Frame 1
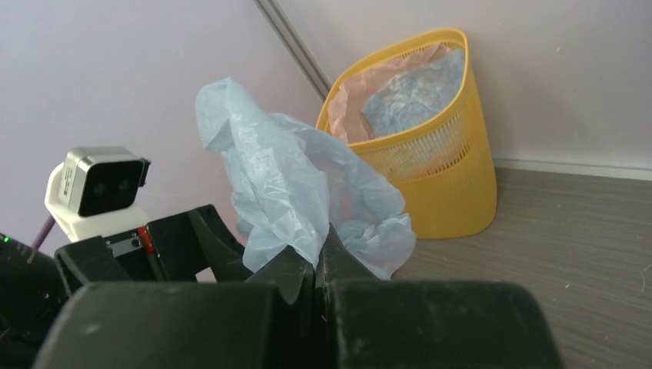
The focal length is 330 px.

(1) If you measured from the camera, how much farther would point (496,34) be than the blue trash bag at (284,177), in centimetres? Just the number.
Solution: 39.0
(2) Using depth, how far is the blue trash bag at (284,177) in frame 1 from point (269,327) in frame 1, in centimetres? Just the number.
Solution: 7.7
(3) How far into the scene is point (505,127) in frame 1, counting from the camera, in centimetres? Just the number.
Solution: 62.7
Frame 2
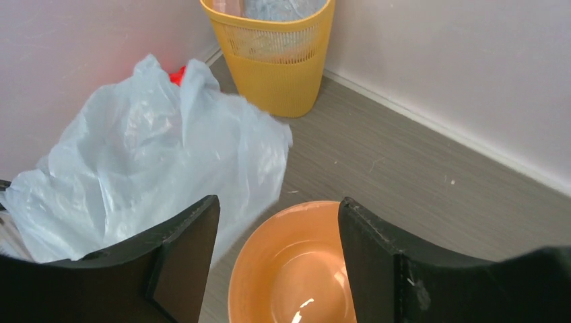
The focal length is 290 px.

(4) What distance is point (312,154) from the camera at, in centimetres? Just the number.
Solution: 70.0
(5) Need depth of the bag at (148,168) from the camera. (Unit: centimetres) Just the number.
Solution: 20.4
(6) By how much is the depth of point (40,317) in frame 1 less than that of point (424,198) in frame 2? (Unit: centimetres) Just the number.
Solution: 40.7
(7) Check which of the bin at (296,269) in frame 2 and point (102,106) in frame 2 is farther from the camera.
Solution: bin at (296,269) in frame 2
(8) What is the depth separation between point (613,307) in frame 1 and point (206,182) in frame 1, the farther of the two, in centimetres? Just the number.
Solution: 23.0
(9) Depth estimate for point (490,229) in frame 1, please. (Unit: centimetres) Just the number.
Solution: 60.3
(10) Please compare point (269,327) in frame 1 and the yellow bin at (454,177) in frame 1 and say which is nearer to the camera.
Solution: point (269,327) in frame 1
